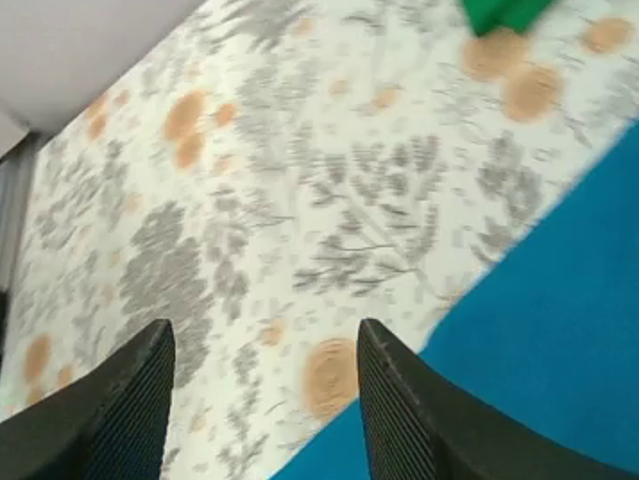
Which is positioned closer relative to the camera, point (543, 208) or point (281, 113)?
point (543, 208)

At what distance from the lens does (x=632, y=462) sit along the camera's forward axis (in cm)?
23.0

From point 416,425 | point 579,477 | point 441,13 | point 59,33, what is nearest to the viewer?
point 579,477

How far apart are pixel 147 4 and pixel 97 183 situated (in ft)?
0.56

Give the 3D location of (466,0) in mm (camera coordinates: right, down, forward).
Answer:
(74, -121, 361)

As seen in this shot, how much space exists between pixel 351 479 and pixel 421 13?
0.26 metres

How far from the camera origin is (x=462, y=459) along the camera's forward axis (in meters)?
0.08

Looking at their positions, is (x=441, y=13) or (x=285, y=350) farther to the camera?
(x=441, y=13)

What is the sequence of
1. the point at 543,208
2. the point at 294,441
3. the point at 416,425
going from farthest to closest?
the point at 294,441 > the point at 543,208 > the point at 416,425

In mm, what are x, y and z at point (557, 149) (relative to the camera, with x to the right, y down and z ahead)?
(101, -39, 308)

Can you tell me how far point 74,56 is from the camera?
2.159ft

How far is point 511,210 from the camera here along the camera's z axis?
309 millimetres

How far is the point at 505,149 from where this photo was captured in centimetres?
32.5

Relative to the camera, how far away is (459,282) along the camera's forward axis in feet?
1.03

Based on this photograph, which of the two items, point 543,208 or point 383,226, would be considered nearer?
point 543,208

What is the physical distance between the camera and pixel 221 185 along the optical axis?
0.47 metres

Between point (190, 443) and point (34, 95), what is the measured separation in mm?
457

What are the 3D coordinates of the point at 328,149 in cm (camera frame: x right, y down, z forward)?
(0.5, -5.2, 40.7)

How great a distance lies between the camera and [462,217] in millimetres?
325

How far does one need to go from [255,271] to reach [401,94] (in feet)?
0.42

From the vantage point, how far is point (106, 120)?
629 mm

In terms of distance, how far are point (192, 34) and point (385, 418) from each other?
1.707 ft

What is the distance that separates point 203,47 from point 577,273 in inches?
15.27
